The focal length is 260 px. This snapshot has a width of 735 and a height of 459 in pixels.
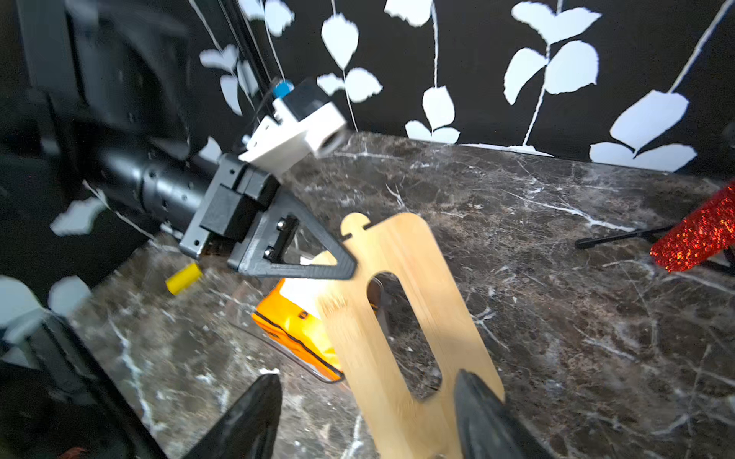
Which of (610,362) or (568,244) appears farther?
(568,244)

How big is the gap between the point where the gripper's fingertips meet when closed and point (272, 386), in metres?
0.03

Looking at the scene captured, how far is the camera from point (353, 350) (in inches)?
7.74

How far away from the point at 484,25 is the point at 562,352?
19.93 inches

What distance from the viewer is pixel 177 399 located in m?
0.37

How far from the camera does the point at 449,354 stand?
20.4 cm

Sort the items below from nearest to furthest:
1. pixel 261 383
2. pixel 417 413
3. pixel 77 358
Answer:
pixel 261 383 → pixel 417 413 → pixel 77 358

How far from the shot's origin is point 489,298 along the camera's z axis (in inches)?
14.75

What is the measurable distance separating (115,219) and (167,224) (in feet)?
1.88

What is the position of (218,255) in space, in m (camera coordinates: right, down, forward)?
(-0.095, 0.012, 0.169)

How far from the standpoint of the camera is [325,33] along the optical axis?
609mm

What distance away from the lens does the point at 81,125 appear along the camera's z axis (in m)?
0.17

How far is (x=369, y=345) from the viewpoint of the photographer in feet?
0.65

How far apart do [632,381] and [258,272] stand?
16.24 inches

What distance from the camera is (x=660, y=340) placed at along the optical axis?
30.7cm

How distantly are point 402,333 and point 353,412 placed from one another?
112 millimetres

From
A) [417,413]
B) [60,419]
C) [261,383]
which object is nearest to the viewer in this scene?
[261,383]

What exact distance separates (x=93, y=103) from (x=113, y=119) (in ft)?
0.04

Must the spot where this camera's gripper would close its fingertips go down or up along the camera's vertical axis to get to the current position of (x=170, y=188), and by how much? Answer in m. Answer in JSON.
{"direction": "up", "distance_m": 0.081}

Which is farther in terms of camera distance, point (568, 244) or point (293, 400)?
point (568, 244)

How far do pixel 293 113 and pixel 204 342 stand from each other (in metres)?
0.39

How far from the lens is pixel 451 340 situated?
20.5 centimetres

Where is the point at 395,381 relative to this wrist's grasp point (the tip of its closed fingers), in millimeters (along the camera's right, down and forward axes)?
(24, 53, 101)

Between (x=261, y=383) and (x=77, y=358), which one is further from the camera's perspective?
(x=77, y=358)

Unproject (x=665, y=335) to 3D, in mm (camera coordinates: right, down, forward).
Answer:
(363, 111, 308)

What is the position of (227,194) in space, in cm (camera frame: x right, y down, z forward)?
(-8.3, -2.3, 15.6)

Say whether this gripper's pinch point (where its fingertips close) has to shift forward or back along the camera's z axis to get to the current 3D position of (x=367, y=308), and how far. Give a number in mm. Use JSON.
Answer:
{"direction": "forward", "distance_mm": 106}
